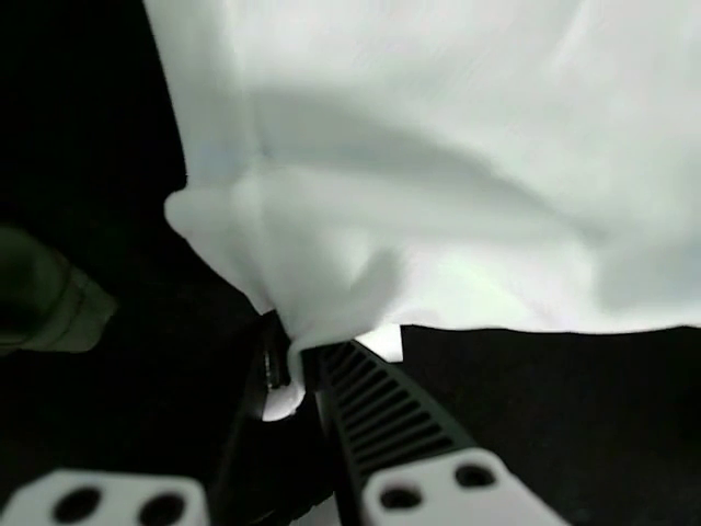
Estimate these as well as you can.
Operator: Am I right that the point located at (438, 164) is closer to the camera than the spot at pixel (471, 461), or not? Answer yes or no.
Robot: no
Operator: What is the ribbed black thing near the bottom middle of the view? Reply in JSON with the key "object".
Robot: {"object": "gripper finger"}
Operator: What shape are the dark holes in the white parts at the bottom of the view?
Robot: They are round.
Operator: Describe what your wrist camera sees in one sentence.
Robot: My gripper's dark fingers are pinching the corner of a large white cloth against a very dark background, with a dull greenish object partly visible at the left edge.
